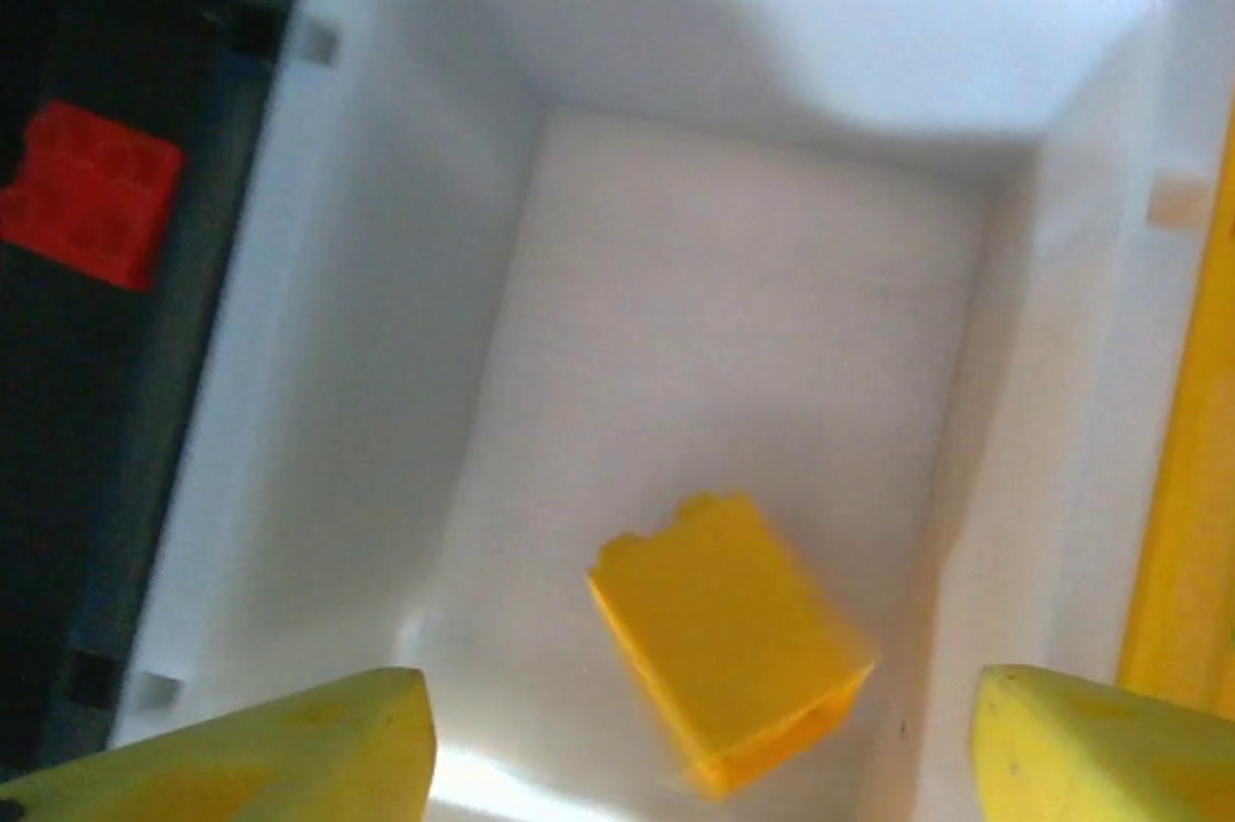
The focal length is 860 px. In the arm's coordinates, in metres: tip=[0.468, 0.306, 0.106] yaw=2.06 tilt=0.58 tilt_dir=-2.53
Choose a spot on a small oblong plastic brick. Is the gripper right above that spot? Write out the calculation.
Small oblong plastic brick: pixel (733, 643)
Where the gripper would land: (723, 634)
Offset right in the picture ~ 0.002 m
Offset up in the picture ~ -0.001 m
Picture right, in the arm's axes = (cos(yaw), sin(yaw)) = (cos(2.06), sin(2.06)) = (-0.470, 0.883)
Picture up, in the arm's axes = (-sin(yaw), cos(yaw)) = (-0.883, -0.470)
Move = offset right * picture right + offset up * picture up = 0.002 * (-0.470, 0.883) + (-0.001) * (-0.883, -0.470) = (0.000, 0.002) m
Goal = tip + move = (0.468, 0.306) + (0.000, 0.002) = (0.468, 0.308) m
Length of the move = sqrt(0.000**2 + 0.002**2) = 0.002 m
Lined up (within 0.02 m)? 0.002 < 0.02, so yes
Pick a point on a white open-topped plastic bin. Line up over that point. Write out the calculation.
White open-topped plastic bin: pixel (707, 23)
Where the gripper would land: (723, 634)
Offset right in the picture ~ 0.000 m
Offset up in the picture ~ 0.098 m
Picture right, in the arm's axes = (cos(yaw), sin(yaw)) = (cos(2.06), sin(2.06)) = (-0.470, 0.883)
Picture up, in the arm's axes = (-sin(yaw), cos(yaw)) = (-0.883, -0.470)
Move = offset right * picture right + offset up * picture up = 0.000 * (-0.470, 0.883) + 0.098 * (-0.883, -0.470) = (-0.087, -0.046) m
Goal = tip + move = (0.468, 0.306) + (-0.087, -0.046) = (0.381, 0.260) m
Length of the move = sqrt((-0.087)**2 + (-0.046)**2) = 0.098 m
Lined up to begin with (within 0.02 m)? 0.098 >= 0.02, so no
